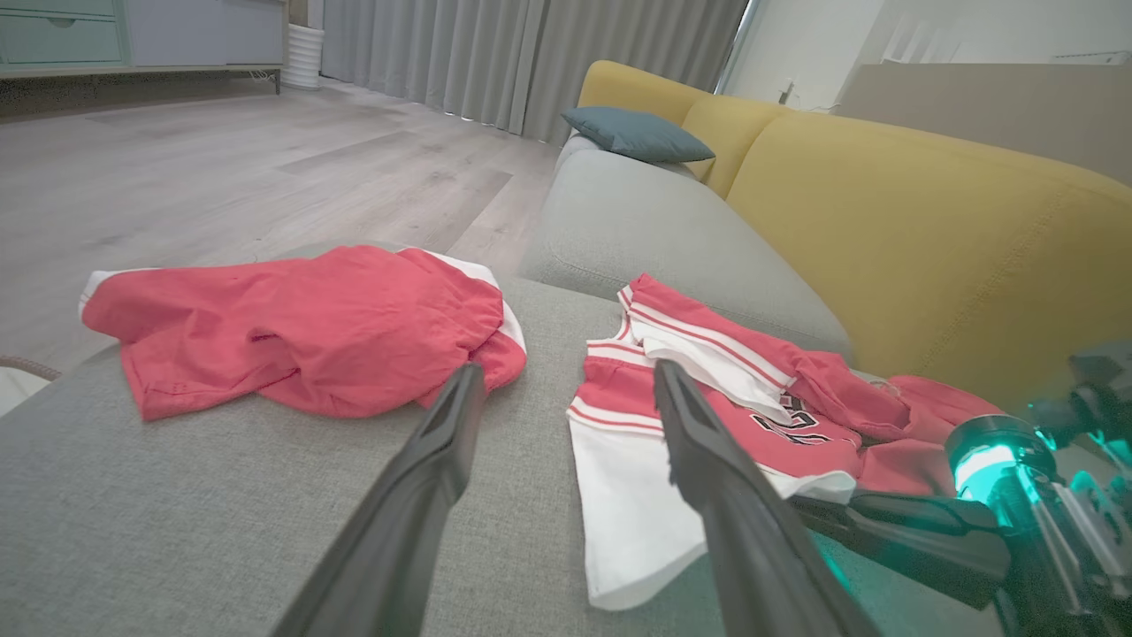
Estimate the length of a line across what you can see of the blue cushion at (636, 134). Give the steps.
True size ≈ 64.0 cm
Edge pixels: (563, 113), (714, 157)
Size in the image = √((714 - 563)² + (157 - 113)²) = 157 px
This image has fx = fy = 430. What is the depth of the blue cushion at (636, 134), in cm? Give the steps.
Distance = focal length × true size / size in the image = 430 × 64.0 / 157 = 175.3 cm
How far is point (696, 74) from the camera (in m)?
3.213
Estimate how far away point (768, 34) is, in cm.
247.1
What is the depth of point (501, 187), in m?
2.061
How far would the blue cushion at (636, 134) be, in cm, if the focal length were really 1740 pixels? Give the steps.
Distance = focal length × true size / size in the image = 1740 × 64.0 / 157 = 709.3 cm
